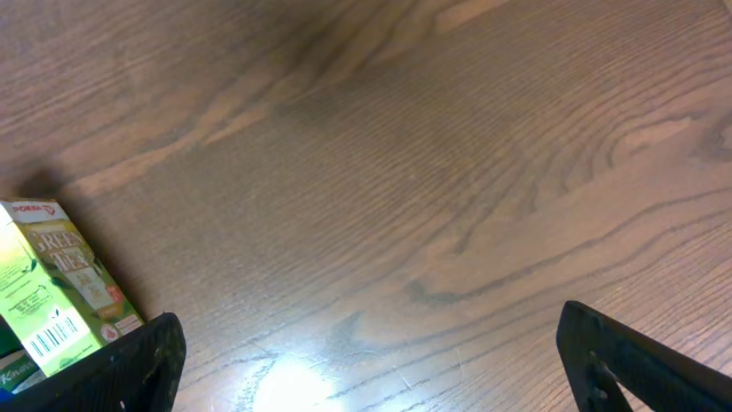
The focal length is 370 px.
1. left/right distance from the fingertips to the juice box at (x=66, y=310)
Left by 19.0 cm.
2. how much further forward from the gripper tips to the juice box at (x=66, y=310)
11.3 cm.
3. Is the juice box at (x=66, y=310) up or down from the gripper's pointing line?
Down.
